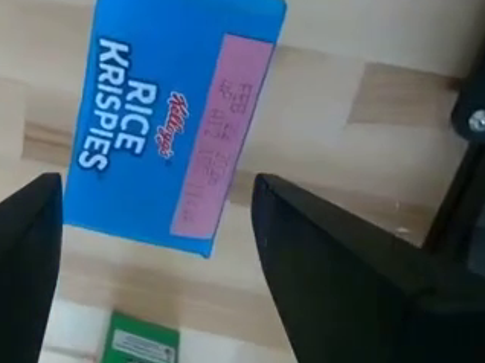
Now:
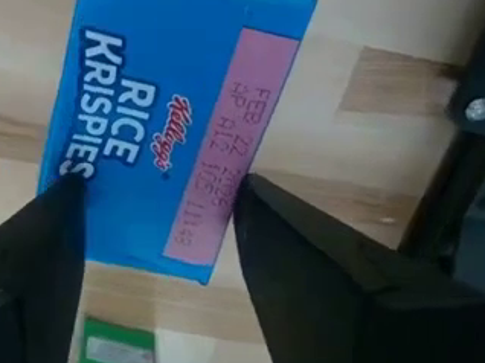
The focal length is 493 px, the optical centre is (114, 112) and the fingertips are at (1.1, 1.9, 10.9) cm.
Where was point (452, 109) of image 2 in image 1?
[453, 119]
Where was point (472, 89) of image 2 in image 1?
[471, 100]
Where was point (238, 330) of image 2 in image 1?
[261, 333]
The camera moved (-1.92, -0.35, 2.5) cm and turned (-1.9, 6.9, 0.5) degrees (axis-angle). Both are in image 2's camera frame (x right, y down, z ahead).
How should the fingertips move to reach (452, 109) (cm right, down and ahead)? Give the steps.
Same point in image 1: (453, 119)
Lens distortion: small
With the camera's turn undone = (453, 119) rotated by (1.9, -6.9, -0.5) degrees = (372, 100)
Parallax in x = 372 - 452 = -80 px
Pixels from centre = 372 - 114 = 258 px
Depth = (focal length · move right - pixels from centre · move ahead) / parallax = (493 · (-1.92) - 258 · 2.5) / (-80) = (-946.56 - 645) / (-80) = -1591.56 / (-80) = 19.9 cm
Right of the camera ≈ 13.8 cm
Down from the camera ≈ -0.2 cm
From the fingertips = (right, down, depth) - fingertips = (13.8, -0.2, 19.9) - (1.1, 1.9, 10.9) = (12.7, -2.1, 9.0) cm
Would closing now pinch that exact spot? no
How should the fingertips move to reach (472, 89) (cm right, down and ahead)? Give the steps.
Same point in image 1: (471, 100)
Lens distortion: small
With the camera's turn undone = (471, 100) rotated by (1.9, -6.9, -0.5) degrees = (388, 82)
Parallax in x = 388 - 472 = -84 px
Pixels from centre = 388 - 114 = 274 px
Depth = (focal length · move right - pixels from centre · move ahead) / parallax = (493 · (-1.92) - 274 · 2.5) / (-84) = (-946.56 - 685) / (-84) = -1631.56 / (-84) = 19.4 cm
Right of the camera ≈ 14.3 cm
Down from the camera ≈ -0.9 cm
From the fingertips = (right, down, depth) - fingertips = (14.3, -0.9, 19.4) - (1.1, 1.9, 10.9) = (13.2, -2.8, 8.5) cm
Would closing now pinch that exact spot? no
